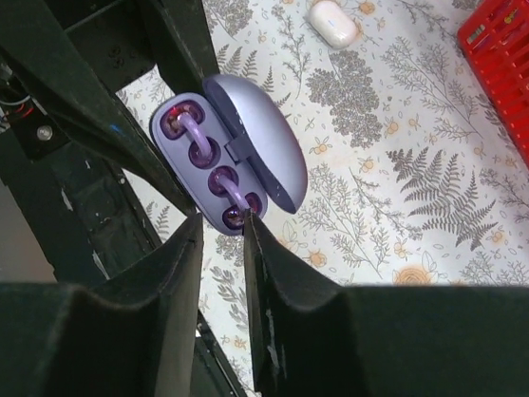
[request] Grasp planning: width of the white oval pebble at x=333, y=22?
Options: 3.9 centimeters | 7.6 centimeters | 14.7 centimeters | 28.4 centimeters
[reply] 3.9 centimeters
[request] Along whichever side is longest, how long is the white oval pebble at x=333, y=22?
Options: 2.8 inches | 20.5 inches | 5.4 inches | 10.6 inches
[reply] 2.8 inches
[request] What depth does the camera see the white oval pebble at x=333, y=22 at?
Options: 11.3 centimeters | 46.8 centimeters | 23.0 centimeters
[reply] 46.8 centimeters
